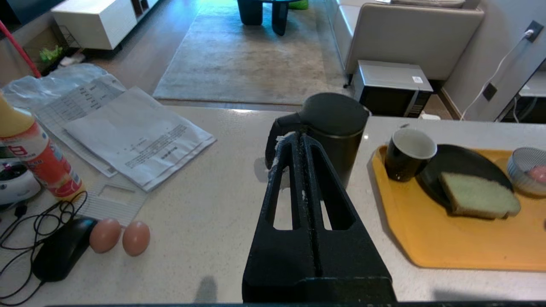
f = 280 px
Point (105,196) is at a depth of 56.0 cm.
Comparing point (366,58) and point (164,38), the more distant object is point (164,38).
In camera coordinates, point (451,273) has a depth of 48.2 cm.
The photo places point (252,210) at a depth of 55.7 cm.
The distance between the lens and point (190,17) is 317.3 cm.
The photo places point (144,114) at a depth of 72.7 cm.
A straight line from point (105,196) to point (144,114) would be 25.6 cm long.
